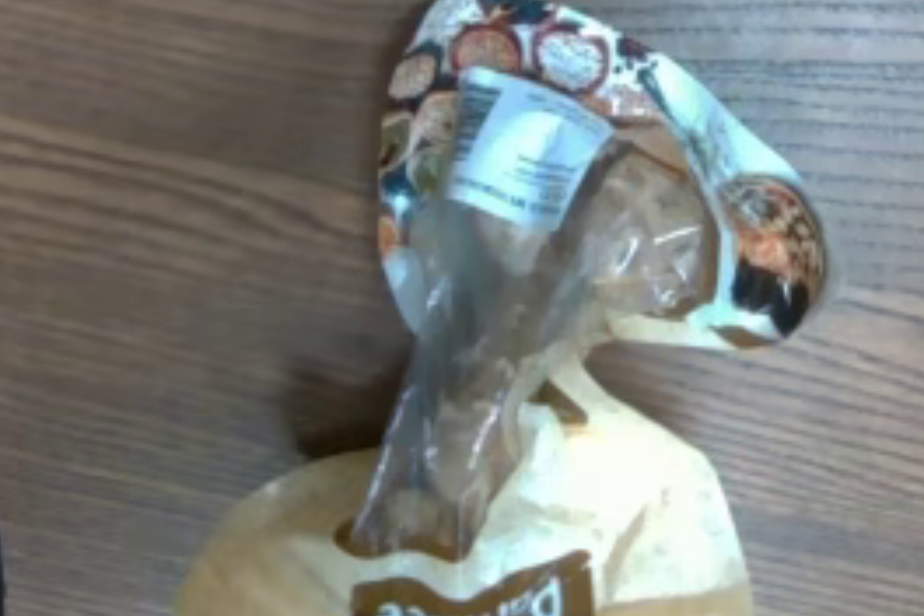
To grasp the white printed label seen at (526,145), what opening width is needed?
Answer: Maybe 3.3 cm.
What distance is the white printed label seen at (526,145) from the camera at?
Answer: 29.0 cm, roughly.
